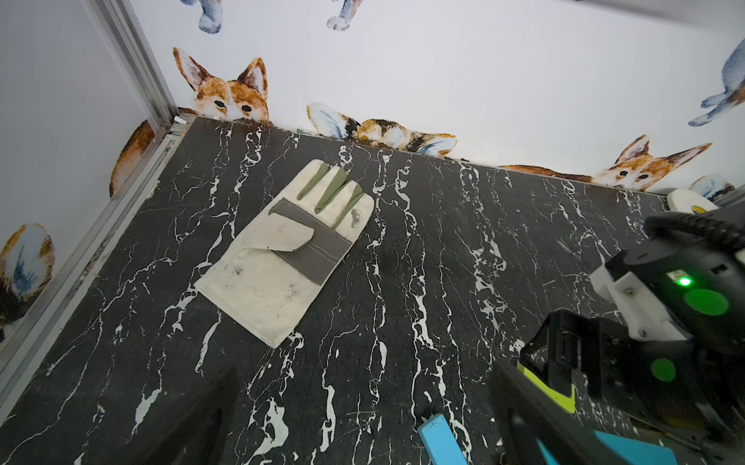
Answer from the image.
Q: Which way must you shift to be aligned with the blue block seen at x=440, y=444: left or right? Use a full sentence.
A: Relative to my fingers, the blue block seen at x=440, y=444 is on my right.
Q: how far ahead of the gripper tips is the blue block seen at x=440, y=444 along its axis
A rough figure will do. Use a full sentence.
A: The along-axis distance from the fingertips to the blue block seen at x=440, y=444 works out to 7 cm.
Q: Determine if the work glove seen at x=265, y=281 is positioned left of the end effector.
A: Yes
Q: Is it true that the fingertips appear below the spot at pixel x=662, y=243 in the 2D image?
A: Yes.
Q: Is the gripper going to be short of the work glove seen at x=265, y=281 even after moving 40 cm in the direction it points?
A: No
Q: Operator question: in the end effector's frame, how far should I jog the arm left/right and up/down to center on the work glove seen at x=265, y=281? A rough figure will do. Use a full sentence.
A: In the tool frame, pointing the fingers straight at the work glove seen at x=265, y=281 calls for a shift of 12 cm to the left and 11 cm down.
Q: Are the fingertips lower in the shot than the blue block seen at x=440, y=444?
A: No.
